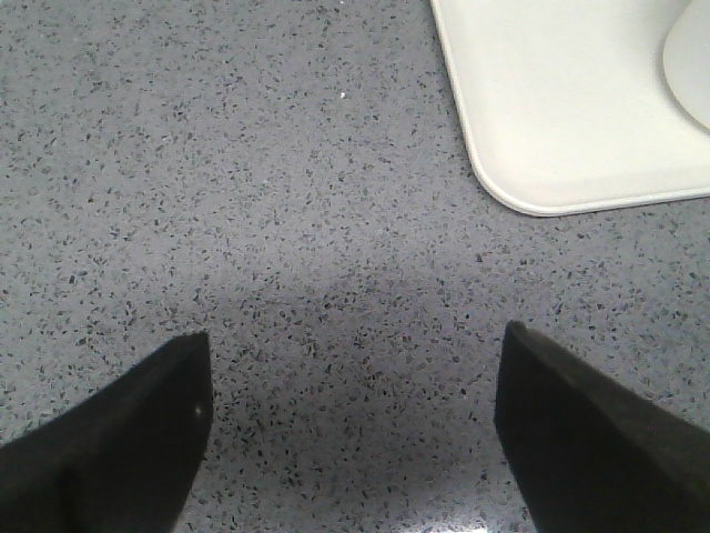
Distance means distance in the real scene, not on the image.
Now find how far the spot at (470,338) is from the spot at (416,187).

3.0 in

So how far away from us is the spot at (293,489) in this picture?

8.4 in

Tell me the distance from the viewpoint to the spot at (110,178).

10.0 in

Between the spot at (110,178) and the spot at (103,419), how far is it?

7.9 in

Which is further into the scene, the spot at (103,419) or the spot at (256,277)?

the spot at (256,277)

What is the distance between the camera and the spot at (470,338)?

9.4 in

